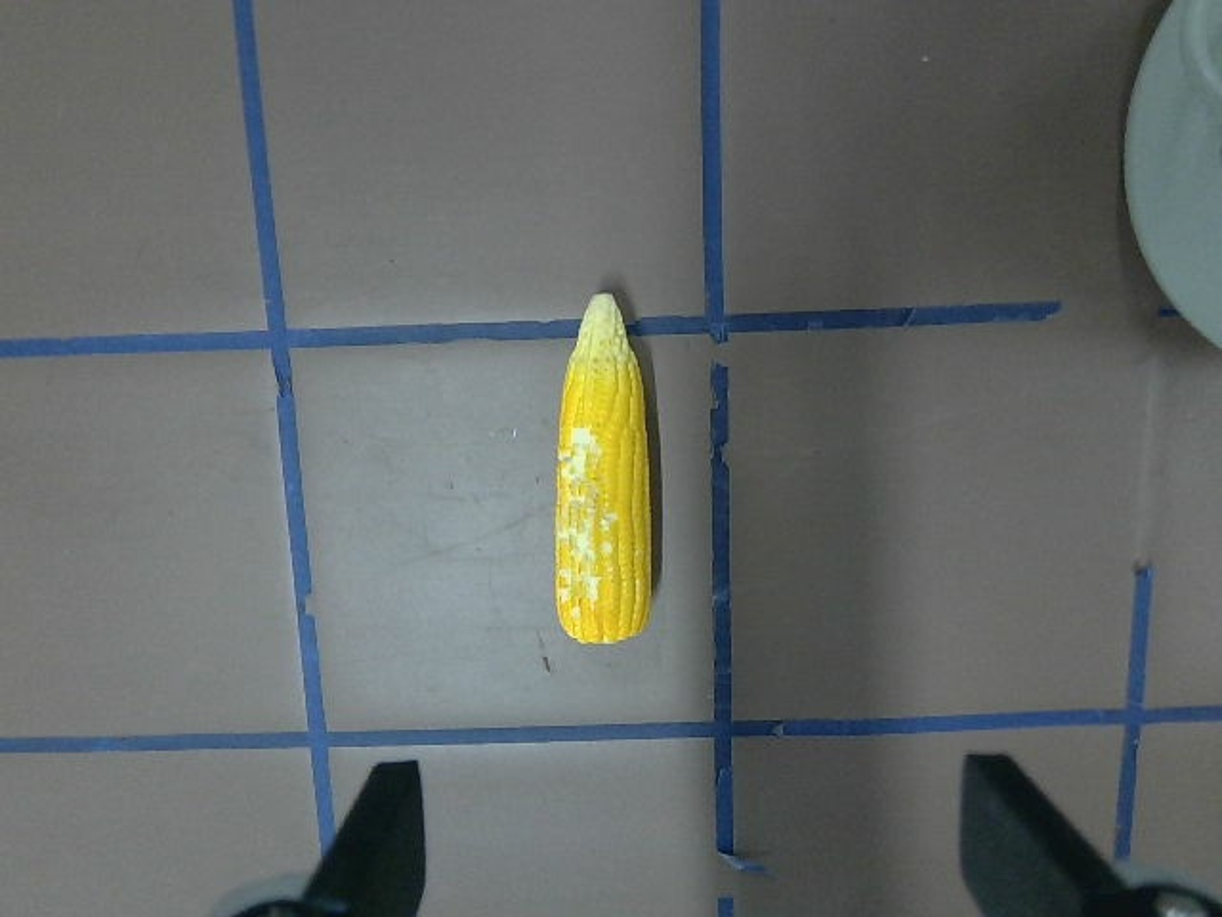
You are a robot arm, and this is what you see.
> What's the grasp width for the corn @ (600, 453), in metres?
0.046 m.
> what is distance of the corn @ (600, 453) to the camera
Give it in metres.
0.448 m.
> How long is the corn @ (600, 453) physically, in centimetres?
18.0 cm.
